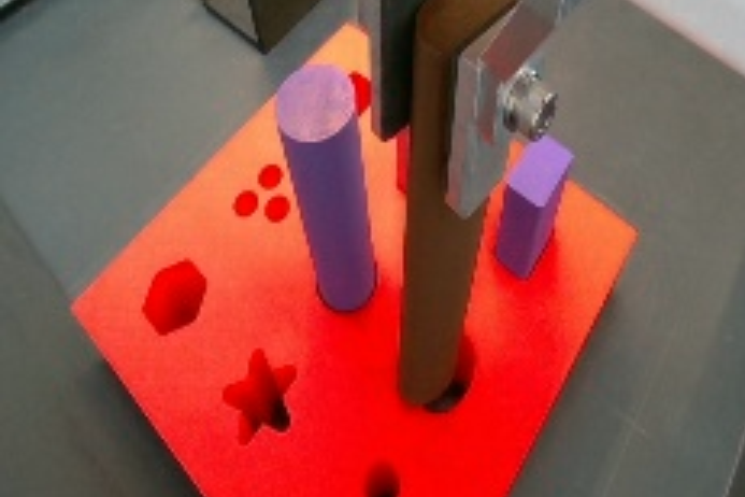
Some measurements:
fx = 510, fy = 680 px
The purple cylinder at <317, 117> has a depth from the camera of 195 millimetres.
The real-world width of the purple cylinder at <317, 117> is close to 27 millimetres.
